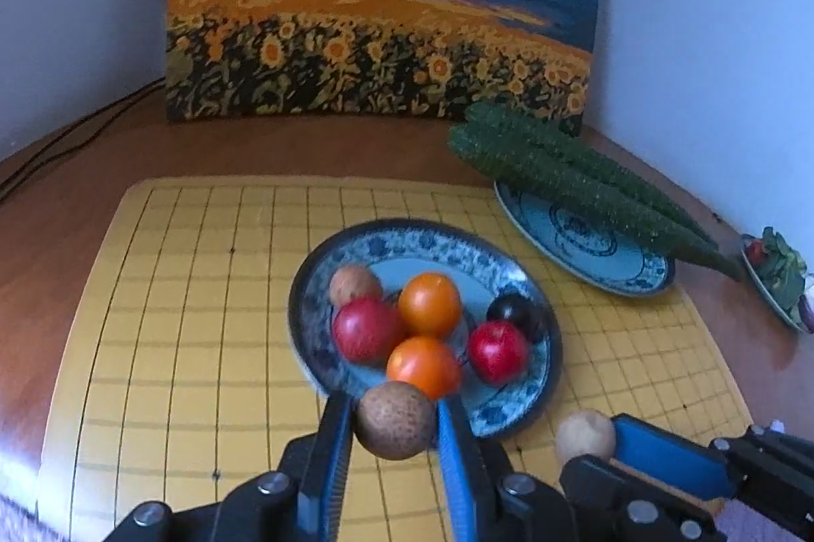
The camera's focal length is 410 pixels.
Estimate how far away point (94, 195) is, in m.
0.250
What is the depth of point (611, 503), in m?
0.099
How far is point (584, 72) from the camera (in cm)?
42.7
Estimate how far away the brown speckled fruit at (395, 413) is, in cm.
11.9
